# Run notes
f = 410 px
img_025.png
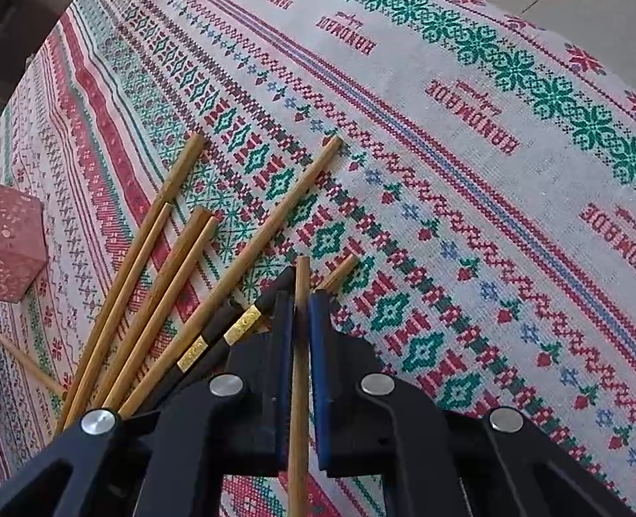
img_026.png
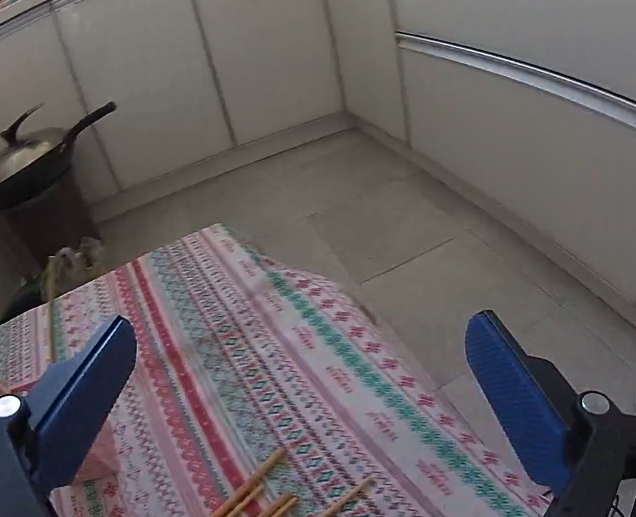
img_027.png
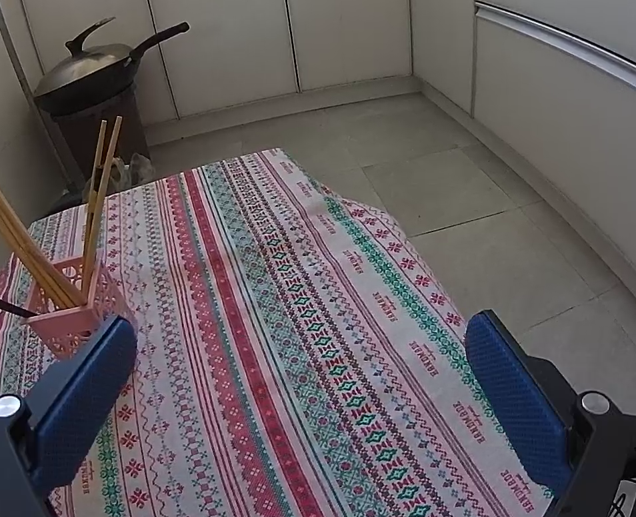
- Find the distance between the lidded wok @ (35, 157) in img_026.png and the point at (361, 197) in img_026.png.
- 33.4 inches
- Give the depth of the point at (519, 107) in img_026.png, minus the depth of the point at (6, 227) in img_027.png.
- 13.4 inches
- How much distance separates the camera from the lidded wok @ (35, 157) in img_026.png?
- 30.5 inches
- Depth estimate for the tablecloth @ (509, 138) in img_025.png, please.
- 4.8 inches
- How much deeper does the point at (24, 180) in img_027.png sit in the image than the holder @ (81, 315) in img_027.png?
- 22.4 inches
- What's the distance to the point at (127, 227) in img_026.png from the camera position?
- 47.5 inches
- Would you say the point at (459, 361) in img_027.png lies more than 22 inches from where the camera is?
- nope
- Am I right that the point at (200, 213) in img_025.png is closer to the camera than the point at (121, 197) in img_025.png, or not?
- yep
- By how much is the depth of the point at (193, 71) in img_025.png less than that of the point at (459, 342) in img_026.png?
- 19.1 inches
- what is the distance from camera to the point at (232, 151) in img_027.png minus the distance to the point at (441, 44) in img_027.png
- 6.3 inches
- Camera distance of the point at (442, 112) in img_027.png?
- 48.2 inches
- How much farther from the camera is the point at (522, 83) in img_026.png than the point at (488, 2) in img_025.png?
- 18.1 inches
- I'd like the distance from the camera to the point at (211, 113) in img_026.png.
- 46.5 inches
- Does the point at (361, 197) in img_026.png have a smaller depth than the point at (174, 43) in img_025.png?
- nope
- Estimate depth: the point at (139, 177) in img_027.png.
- 38.6 inches
